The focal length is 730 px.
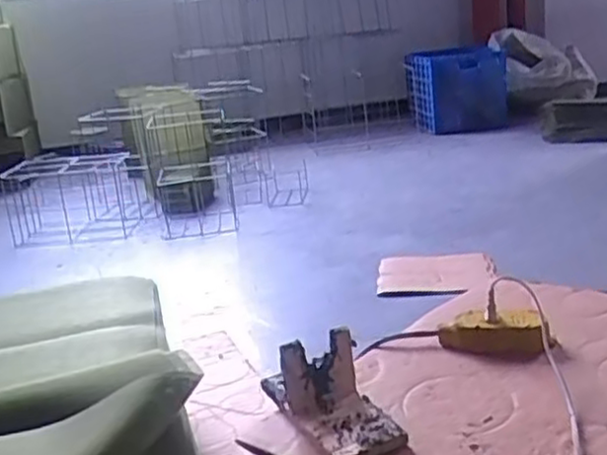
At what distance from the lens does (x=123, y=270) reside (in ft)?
7.276

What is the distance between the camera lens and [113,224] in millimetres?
2797

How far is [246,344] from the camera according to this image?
172.0 centimetres

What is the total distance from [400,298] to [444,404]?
3.677 ft

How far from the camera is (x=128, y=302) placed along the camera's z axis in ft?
6.415

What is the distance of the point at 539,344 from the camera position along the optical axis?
869 mm

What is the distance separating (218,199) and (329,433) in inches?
85.80

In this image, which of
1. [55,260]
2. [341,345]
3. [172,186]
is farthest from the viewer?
[172,186]

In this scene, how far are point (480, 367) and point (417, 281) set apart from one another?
1117 mm

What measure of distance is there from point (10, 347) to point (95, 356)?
19.8 centimetres

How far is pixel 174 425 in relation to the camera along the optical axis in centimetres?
125.9

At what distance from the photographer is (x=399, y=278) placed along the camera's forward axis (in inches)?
77.82

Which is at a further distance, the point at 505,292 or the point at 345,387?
the point at 505,292

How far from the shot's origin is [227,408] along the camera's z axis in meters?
1.466

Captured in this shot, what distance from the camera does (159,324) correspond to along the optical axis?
1.873m

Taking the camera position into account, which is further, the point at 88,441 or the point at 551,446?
the point at 88,441

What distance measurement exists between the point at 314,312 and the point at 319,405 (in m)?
1.089

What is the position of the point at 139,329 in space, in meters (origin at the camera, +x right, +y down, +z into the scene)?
(-0.401, 0.249, 1.821)

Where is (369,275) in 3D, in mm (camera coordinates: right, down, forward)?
(188, 137, 2065)

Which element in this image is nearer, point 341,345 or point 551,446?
point 551,446

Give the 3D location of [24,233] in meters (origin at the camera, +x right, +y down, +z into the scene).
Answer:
(-1.010, 0.021, 2.694)

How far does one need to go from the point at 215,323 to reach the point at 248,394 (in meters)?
0.417

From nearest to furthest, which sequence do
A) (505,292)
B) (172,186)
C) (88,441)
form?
(505,292), (88,441), (172,186)
